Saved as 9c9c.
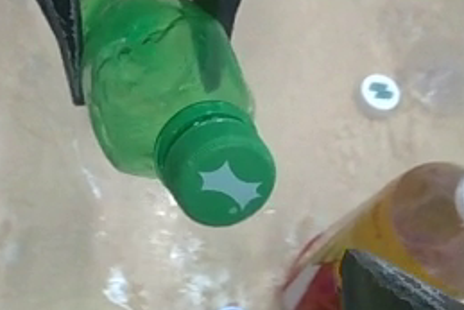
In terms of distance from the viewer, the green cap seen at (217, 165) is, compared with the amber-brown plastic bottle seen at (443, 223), closer.
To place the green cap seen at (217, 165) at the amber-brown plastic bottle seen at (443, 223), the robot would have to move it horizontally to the right in the image.
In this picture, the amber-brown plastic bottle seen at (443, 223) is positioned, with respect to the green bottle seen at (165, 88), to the right.
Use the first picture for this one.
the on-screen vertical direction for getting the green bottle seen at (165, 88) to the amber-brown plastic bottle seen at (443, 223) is down
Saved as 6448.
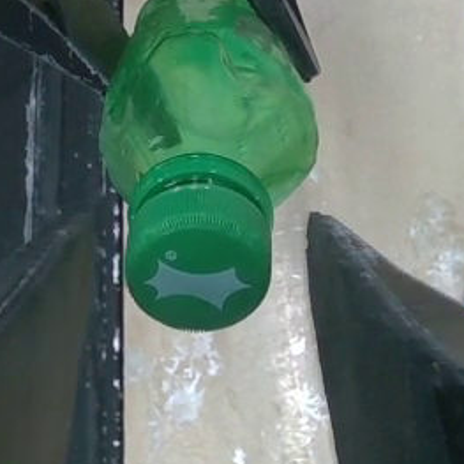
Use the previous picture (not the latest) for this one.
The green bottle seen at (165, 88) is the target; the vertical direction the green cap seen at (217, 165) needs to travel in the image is up.
